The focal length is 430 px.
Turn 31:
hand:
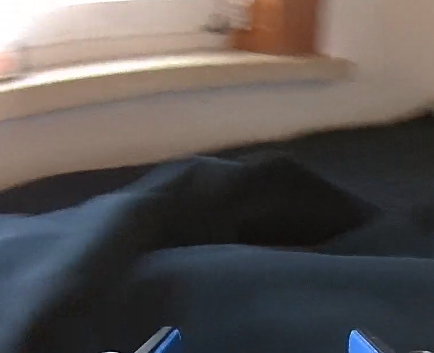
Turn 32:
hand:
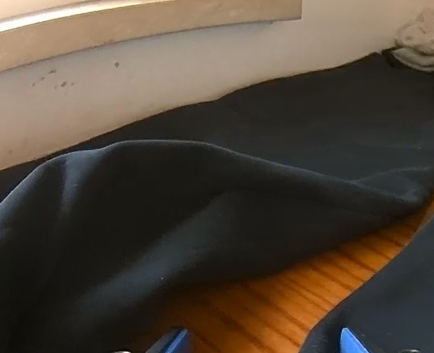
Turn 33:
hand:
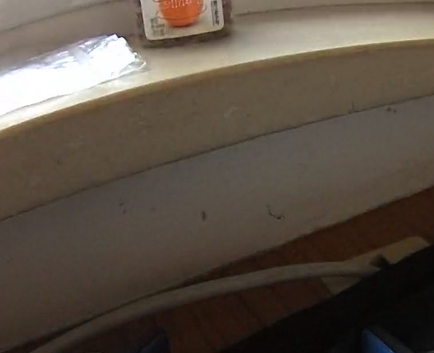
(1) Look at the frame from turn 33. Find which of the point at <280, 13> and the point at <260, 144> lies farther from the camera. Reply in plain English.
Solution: Depth comparison of the point at <280, 13> and the point at <260, 144>: the farther is the point at <280, 13>.
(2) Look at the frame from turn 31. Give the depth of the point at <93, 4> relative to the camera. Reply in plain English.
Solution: The estimated depth of the point at <93, 4> from the camera is 18.7 inches.
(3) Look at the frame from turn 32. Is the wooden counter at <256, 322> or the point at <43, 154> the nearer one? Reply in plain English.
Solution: Between the wooden counter at <256, 322> and the point at <43, 154>, the one that comes first in depth is the wooden counter at <256, 322>.
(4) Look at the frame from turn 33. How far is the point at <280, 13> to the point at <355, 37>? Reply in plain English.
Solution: The segment joining the point at <280, 13> and the point at <355, 37> has a length of 3.5 inches.
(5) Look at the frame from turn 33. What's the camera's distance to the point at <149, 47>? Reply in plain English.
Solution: The distance between the lens and the point at <149, 47> is 7.2 inches.
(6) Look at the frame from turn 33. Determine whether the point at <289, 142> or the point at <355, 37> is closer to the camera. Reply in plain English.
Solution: Comparing how far the point at <289, 142> and the point at <355, 37> are from the camera, the nearer is the point at <355, 37>.
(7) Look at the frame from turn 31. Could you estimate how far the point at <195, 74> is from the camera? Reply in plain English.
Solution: The distance from the camera to the point at <195, 74> is 16.8 inches.
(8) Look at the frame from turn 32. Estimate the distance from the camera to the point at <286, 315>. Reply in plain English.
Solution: Judging by eye, the point at <286, 315> is 7.2 inches from the camera.
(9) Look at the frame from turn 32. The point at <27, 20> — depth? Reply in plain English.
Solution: The range from the camera to the point at <27, 20> is 11.3 inches.
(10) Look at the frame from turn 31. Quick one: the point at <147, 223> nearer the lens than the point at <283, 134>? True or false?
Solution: true
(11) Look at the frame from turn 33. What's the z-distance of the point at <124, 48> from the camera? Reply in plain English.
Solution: The distance between the lens and the point at <124, 48> is 6.6 inches.
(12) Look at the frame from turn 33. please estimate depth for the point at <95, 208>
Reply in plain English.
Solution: In camera coordinates, the point at <95, 208> has a depth of 6.9 inches.
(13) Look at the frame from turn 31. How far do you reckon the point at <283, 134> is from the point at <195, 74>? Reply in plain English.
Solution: From the point at <283, 134> to the point at <195, 74> it is 7.1 inches.
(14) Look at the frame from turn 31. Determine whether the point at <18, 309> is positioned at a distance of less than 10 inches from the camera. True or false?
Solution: true
